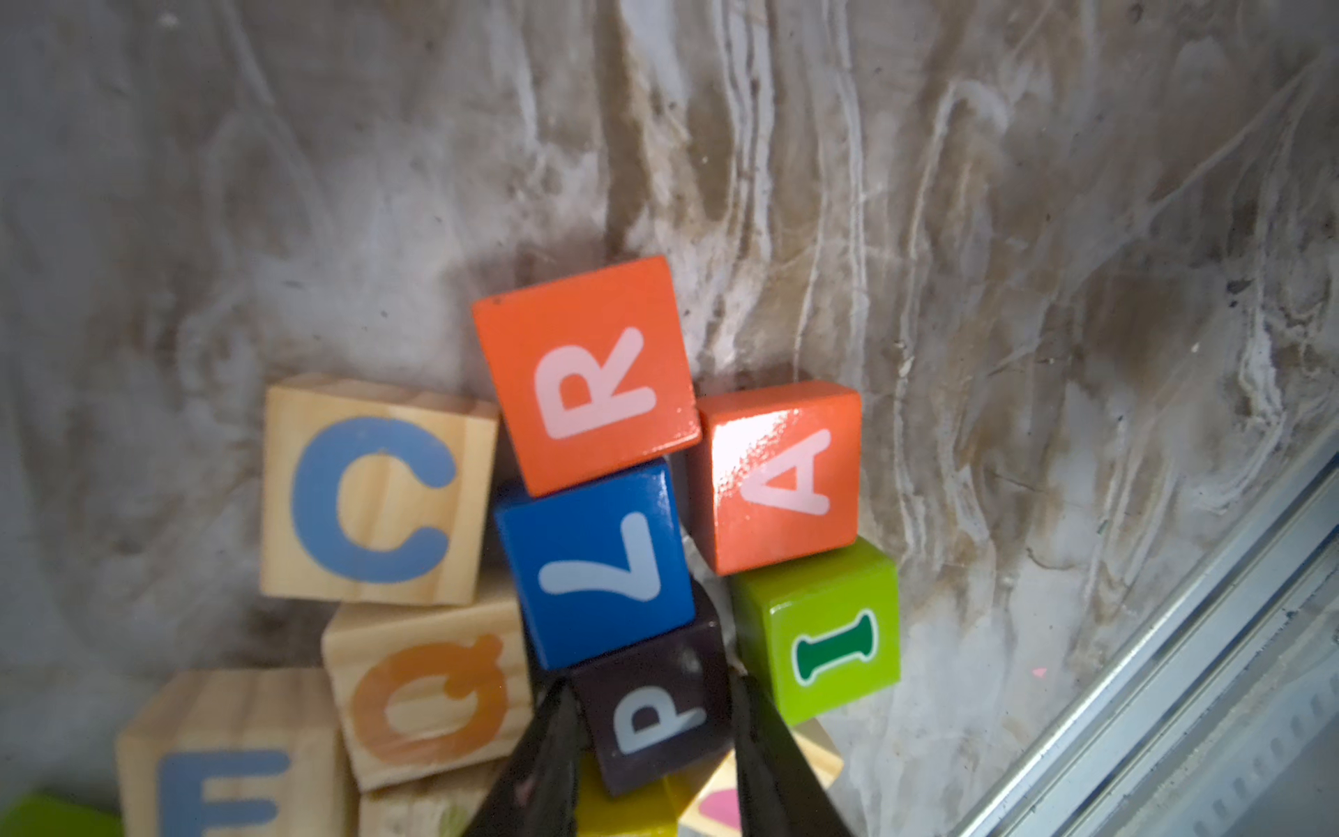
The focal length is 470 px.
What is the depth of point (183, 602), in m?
0.079
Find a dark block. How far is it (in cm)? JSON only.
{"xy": [653, 690], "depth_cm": 8.8}
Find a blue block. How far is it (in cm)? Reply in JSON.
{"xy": [593, 545], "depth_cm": 7.9}
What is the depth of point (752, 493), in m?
0.084
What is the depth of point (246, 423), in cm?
7.5
